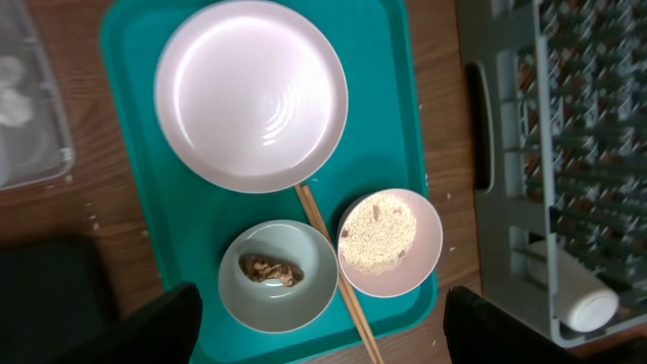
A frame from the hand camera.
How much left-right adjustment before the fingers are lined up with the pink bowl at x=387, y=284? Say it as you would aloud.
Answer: Right: three inches
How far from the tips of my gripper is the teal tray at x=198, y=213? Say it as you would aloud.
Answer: Eleven inches
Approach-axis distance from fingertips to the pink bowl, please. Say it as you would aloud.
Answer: Eight inches
